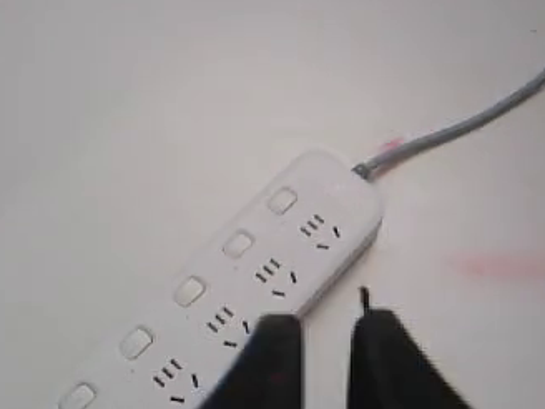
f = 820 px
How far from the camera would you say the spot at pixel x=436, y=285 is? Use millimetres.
about 530 mm

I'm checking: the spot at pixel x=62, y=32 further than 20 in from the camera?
yes

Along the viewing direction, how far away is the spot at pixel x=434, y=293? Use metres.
about 0.527 m

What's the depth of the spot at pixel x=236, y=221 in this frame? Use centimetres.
about 50.7 cm

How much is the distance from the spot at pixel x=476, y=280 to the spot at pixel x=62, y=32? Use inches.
about 13.5 in

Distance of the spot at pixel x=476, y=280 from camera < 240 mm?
no

